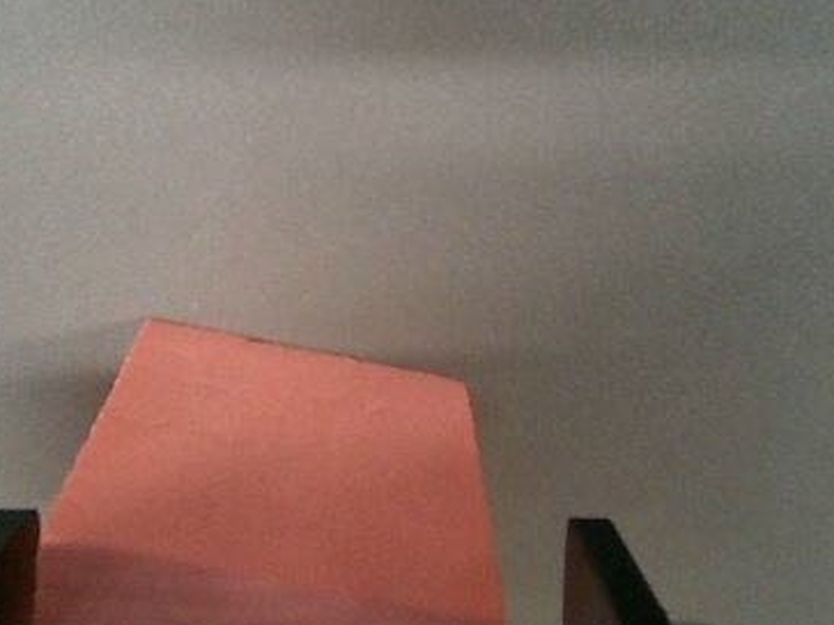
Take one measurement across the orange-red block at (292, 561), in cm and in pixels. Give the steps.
Actual size ≈ 6.1 cm
Opposite edges: (45, 540), (496, 579)
Size in the image = √((496 - 45)² + (579 - 540)²) = 453 px
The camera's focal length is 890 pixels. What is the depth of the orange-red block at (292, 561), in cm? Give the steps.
Depth = focal length × actual size / size in the image = 890 × 6.1 / 453 = 12.0 cm
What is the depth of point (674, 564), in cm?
18.8
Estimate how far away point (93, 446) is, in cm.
13.3
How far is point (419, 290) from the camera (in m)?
0.164
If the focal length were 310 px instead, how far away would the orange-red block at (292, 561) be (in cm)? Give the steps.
Depth = focal length × actual size / size in the image = 310 × 6.1 / 453 = 4.2 cm
